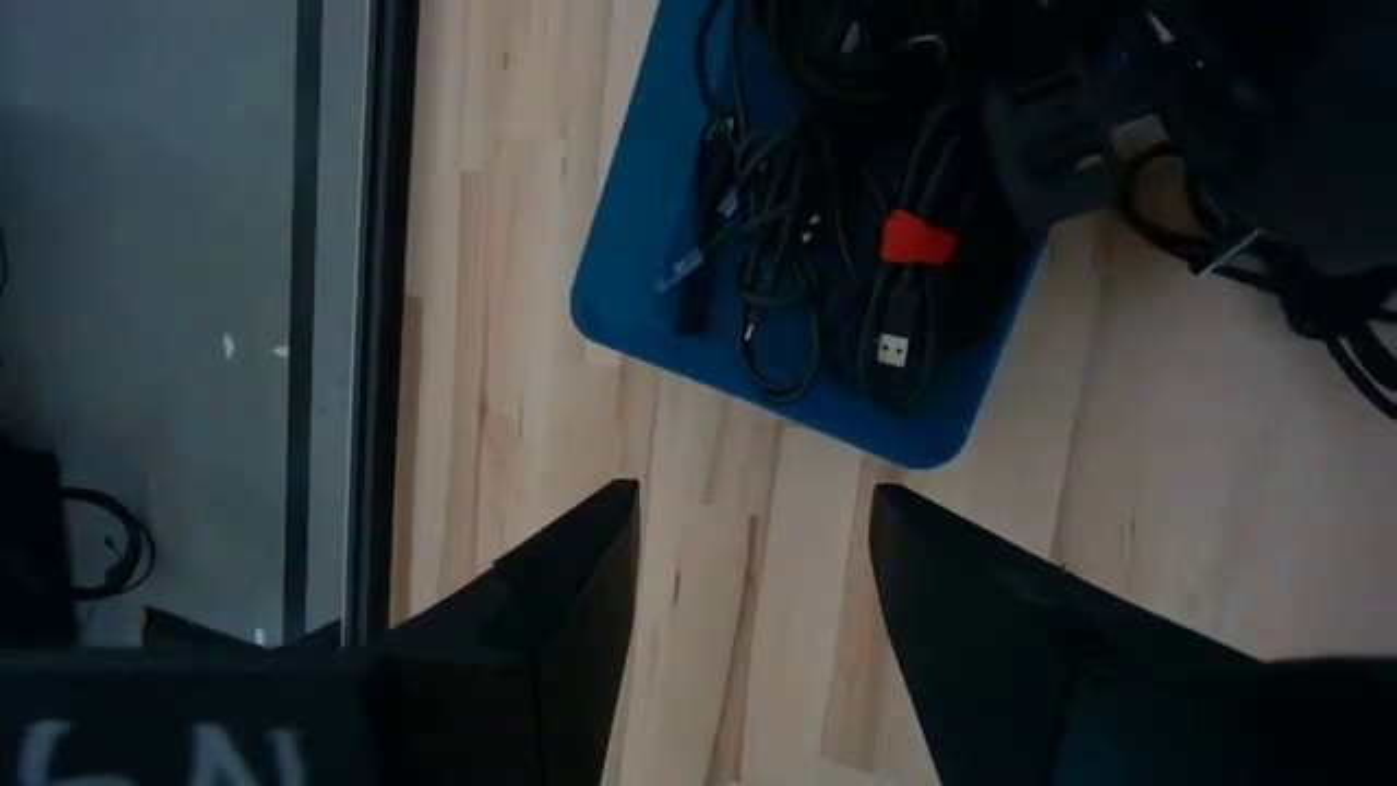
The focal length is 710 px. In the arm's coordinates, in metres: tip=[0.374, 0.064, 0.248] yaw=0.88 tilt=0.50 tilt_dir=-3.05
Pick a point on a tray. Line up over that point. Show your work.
Tray: pixel (634, 306)
Where the gripper would land: (902, 442)
Gap right in the image ~ -0.132 m
Gap up in the image ~ 0.065 m
Image right, in the arm's axes = (cos(yaw), sin(yaw)) = (cos(0.88), sin(0.88)) = (0.637, 0.771)
Image up, in the arm's axes = (-sin(yaw), cos(yaw)) = (-0.771, 0.637)
Move = gap right * image right + gap up * image up = -0.132 * (0.637, 0.771) + 0.065 * (-0.771, 0.637) = (-0.134, -0.060) m
Goal = tip + move = (0.374, 0.064) + (-0.134, -0.060) = (0.240, 0.004) m
Length of the move = sqrt((-0.134)**2 + (-0.060)**2) = 0.147 m
Lined up before moving (within 0.02 m)? 0.147 >= 0.02, so no
